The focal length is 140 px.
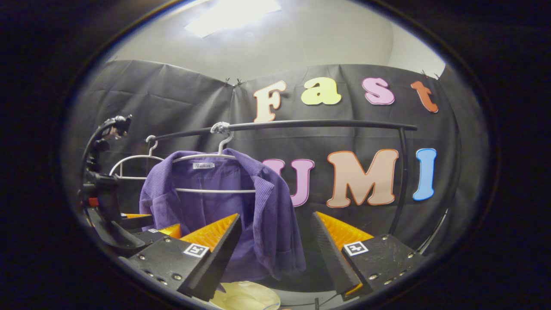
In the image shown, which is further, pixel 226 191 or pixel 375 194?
pixel 375 194

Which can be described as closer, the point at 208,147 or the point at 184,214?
the point at 184,214

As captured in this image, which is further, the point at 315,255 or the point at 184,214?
the point at 315,255

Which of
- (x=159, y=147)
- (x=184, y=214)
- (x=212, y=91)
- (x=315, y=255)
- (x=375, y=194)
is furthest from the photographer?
(x=212, y=91)

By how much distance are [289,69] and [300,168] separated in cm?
90.6

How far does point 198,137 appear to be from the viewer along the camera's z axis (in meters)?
0.831

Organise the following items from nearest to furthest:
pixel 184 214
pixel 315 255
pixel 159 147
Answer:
pixel 184 214 < pixel 315 255 < pixel 159 147

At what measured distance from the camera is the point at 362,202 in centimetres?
50.1

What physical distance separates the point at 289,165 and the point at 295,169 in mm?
44

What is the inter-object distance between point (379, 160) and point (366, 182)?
0.124 meters

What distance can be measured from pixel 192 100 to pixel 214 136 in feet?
1.326

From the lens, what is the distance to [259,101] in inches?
37.84

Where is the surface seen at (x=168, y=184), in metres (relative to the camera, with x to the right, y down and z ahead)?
(-0.241, 0.066, 0.229)

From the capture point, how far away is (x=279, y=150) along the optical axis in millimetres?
763

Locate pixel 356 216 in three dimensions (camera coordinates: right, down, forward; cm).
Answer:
(36.9, 30.3, 50.3)

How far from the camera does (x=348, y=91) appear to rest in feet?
2.061

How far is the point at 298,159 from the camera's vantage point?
2.238 feet

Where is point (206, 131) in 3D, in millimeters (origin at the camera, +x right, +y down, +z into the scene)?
(-193, -86, 335)

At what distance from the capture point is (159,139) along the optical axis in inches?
15.55

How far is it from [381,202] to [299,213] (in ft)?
1.346

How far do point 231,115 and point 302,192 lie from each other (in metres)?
0.938

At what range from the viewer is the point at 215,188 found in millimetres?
314

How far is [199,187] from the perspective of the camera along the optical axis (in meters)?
0.295
